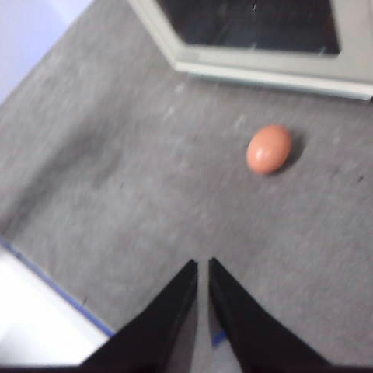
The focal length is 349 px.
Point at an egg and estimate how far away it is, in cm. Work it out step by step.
Position in the image: (269, 150)
Opposite edges: (263, 174), (275, 124)
Size in pixels = √((275 − 263)² + (174 − 124)²) = 51 px
True size ≈ 5.6 cm
Distance = focal length × true size ÷ size in pixels = 349 × 5.6 ÷ 51 = 38.3 cm
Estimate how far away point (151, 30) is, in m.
0.484
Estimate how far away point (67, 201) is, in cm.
51.7
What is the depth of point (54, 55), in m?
0.803
